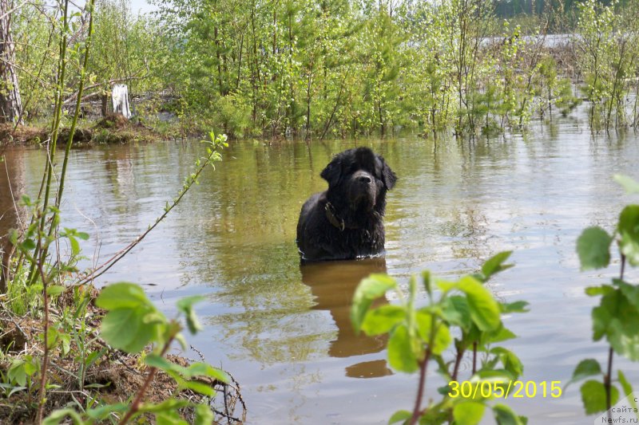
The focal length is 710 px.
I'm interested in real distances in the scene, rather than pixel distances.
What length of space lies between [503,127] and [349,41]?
6.31 meters

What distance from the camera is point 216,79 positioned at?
93.1 feet

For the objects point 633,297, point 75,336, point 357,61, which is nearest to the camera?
point 633,297

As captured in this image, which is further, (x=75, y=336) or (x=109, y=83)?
(x=109, y=83)

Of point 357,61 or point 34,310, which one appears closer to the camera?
point 34,310

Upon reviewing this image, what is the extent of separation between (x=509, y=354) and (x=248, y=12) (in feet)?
86.0

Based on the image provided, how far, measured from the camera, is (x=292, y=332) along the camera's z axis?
18.1 ft

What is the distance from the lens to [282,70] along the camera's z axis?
23344 mm

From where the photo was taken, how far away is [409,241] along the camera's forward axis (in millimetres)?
8531

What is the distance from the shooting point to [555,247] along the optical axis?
754cm

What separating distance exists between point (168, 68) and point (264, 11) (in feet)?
22.2

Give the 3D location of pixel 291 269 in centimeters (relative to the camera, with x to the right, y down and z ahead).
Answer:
(-30, 61, 773)

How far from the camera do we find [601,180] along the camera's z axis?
11586 mm

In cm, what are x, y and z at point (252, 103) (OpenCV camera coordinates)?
(-241, -391, 2555)

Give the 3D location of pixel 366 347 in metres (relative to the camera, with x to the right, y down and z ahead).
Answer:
(0.33, 0.95, 5.02)

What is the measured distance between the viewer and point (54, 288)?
8.62ft

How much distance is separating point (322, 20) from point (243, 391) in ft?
69.2

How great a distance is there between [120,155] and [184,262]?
1383cm

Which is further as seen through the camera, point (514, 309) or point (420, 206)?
point (420, 206)

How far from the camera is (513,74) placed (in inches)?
890

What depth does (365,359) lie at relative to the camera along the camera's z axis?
4.80m

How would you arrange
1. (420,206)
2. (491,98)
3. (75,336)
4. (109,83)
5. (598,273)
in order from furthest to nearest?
(491,98) > (420,206) > (598,273) > (109,83) > (75,336)

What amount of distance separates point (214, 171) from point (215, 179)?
0.55 m
